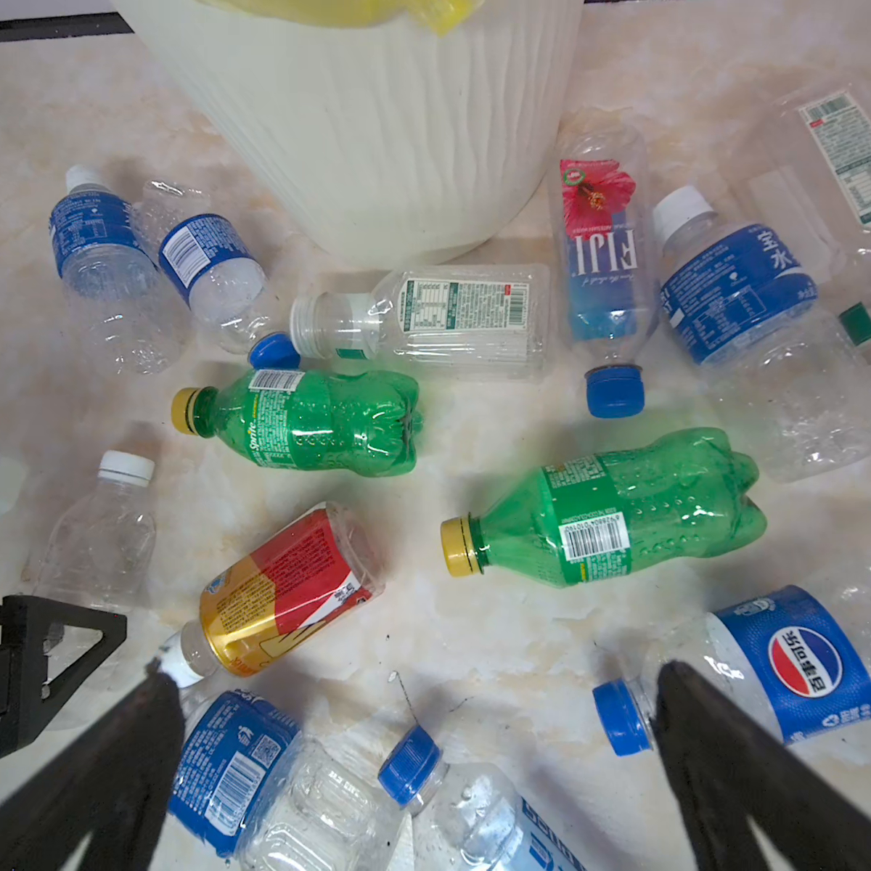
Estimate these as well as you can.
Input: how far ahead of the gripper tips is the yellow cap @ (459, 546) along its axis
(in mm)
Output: 144
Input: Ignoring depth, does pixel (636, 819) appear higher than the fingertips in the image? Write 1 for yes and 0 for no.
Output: 0
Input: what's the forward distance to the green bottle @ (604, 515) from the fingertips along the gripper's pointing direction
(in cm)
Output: 13
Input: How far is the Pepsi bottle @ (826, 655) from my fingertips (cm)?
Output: 22
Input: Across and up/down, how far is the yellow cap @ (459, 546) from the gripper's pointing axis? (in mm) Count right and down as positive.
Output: (+25, +91)
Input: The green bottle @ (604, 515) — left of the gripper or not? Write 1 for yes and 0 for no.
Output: 0
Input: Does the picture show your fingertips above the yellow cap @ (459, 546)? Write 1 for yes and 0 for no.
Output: 0
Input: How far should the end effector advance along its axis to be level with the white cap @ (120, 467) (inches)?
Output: 9
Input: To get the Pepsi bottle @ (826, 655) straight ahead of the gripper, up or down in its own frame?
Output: down
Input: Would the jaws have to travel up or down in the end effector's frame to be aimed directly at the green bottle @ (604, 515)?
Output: down
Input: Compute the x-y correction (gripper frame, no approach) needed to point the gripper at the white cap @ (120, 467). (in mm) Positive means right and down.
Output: (-211, +104)
